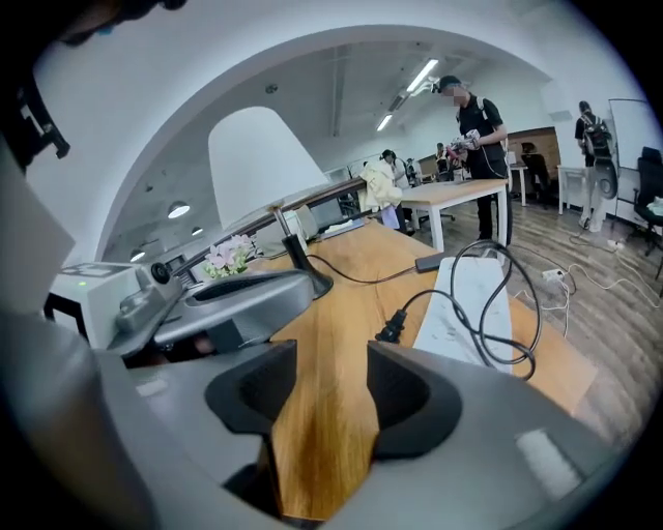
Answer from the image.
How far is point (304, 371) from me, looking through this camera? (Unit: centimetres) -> about 17.8 cm
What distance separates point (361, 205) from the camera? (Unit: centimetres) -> about 101.7 cm
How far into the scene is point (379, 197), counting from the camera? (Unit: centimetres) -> about 86.3 cm
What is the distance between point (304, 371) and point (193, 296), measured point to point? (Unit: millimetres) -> about 156 mm
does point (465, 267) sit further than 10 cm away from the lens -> yep
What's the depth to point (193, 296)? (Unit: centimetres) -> about 9.4 cm
